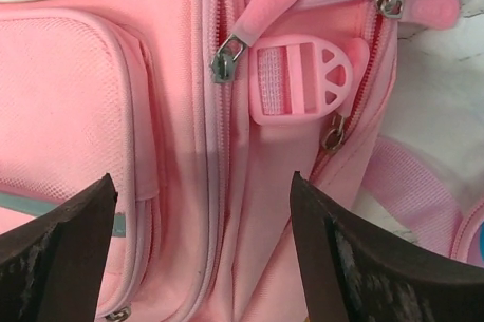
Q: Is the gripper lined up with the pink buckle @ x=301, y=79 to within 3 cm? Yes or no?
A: No
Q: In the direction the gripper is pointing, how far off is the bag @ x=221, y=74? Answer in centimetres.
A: 3.5
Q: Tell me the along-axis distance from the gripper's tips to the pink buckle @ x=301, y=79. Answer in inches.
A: 1.4
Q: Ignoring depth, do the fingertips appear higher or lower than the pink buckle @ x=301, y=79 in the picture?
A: Lower
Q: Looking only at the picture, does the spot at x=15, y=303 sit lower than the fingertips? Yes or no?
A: Yes
